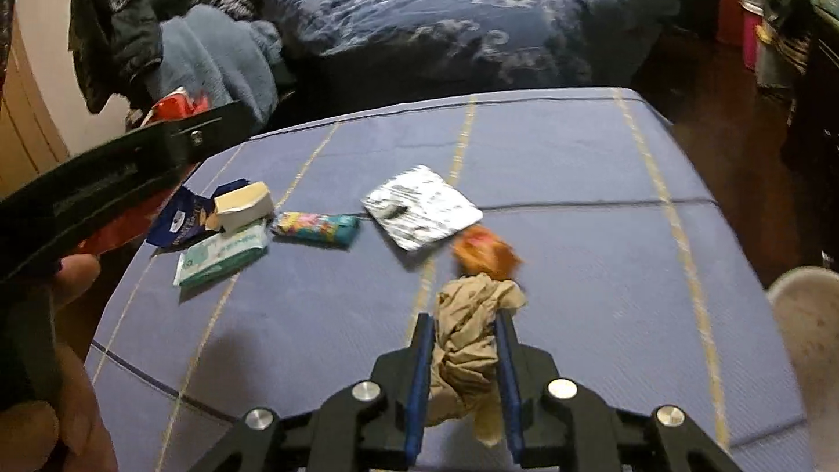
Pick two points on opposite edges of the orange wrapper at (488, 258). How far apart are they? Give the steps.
Physical size ≈ 4.1 cm
Endpoints: (455, 236), (514, 276)
Apparent size = √((514 - 455)² + (276 - 236)²) = 71 px
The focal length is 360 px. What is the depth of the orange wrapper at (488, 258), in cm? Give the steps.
Distance = focal length · physical size / apparent size = 360 · 4.1 / 71 = 20.8 cm
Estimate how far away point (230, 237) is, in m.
0.247
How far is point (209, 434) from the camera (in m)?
0.144
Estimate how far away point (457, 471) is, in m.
0.129
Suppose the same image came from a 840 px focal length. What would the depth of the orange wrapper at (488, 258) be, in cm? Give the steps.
Distance = focal length · physical size / apparent size = 840 · 4.1 / 71 = 48.5 cm
